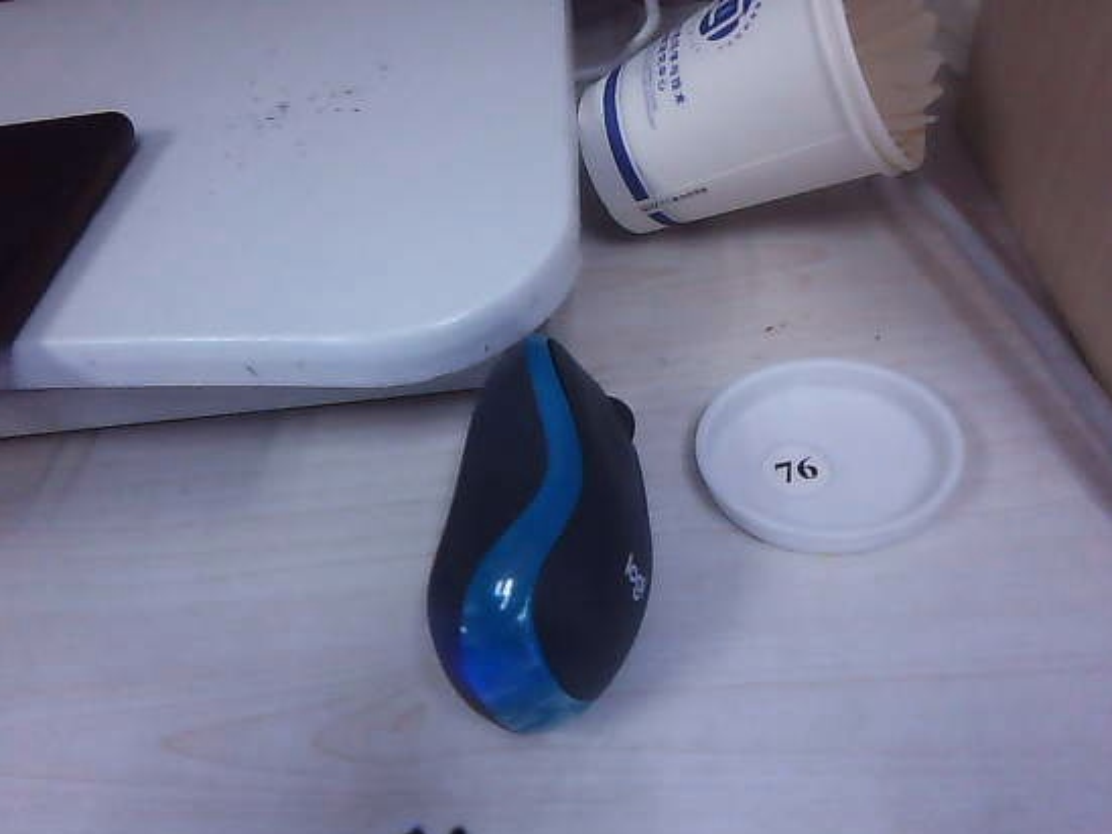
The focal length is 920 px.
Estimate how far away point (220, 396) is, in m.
0.280
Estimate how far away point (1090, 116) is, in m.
0.244
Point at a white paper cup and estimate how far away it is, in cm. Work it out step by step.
Location: (745, 110)
Edge pixels: (581, 140), (862, 74)
Size in pixels = √((862 - 581)² + (140 - 74)²) = 289 px
Real size ≈ 8.6 cm
Depth = focal length × real size / size in pixels = 920 × 8.6 / 289 = 27.4 cm
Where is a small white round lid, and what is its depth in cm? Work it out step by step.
Location: (826, 455)
Edge pixels: (697, 455), (962, 455)
Size in pixels = 962 - 697 = 265 px
Real size ≈ 6.8 cm
Depth = focal length × real size / size in pixels = 920 × 6.8 / 265 = 23.6 cm
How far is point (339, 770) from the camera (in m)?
0.216
